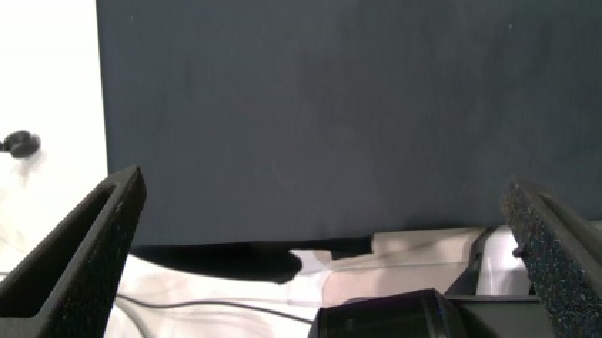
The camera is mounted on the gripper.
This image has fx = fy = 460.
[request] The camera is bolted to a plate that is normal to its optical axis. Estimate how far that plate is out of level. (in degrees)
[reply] 15°
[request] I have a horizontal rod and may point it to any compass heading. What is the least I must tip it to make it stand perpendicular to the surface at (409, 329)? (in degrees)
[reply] 62°
